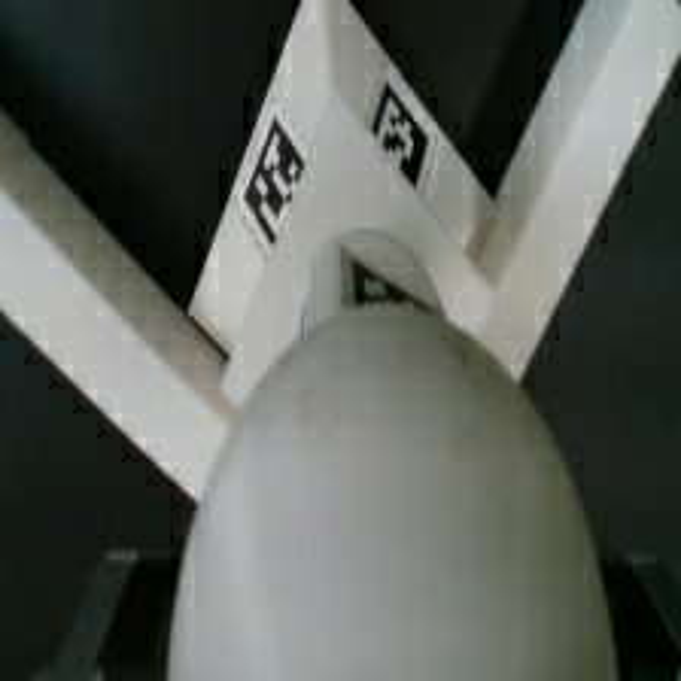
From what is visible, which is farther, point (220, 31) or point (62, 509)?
point (62, 509)

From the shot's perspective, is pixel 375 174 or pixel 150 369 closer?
pixel 375 174

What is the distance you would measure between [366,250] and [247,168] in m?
0.070

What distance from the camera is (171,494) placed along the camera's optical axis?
0.203m

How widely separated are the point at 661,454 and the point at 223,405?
19.4 centimetres

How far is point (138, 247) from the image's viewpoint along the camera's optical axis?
0.604 feet

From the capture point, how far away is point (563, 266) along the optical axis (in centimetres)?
16.7

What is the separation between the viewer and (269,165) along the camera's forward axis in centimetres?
17.1

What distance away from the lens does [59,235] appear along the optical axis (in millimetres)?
159

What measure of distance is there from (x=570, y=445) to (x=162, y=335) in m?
0.173

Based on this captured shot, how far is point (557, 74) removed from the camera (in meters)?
0.174

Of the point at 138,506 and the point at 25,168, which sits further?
the point at 138,506

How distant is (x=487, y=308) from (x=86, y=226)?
0.457 feet

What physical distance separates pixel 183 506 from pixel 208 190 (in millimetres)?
77

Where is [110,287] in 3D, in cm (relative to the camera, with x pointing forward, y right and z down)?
(16.5, -8.0, -0.9)

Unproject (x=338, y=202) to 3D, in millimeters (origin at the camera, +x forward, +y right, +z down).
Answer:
(126, -2, -20)

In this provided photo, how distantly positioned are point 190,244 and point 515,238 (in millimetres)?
120

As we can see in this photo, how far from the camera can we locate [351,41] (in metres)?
0.166

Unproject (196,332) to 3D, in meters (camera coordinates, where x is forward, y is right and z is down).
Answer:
(0.185, -0.058, 0.000)

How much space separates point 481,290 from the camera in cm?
13.3

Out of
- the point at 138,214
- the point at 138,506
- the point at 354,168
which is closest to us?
the point at 354,168

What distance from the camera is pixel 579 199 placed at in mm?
163

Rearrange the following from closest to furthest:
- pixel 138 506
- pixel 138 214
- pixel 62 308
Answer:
pixel 62 308 → pixel 138 214 → pixel 138 506
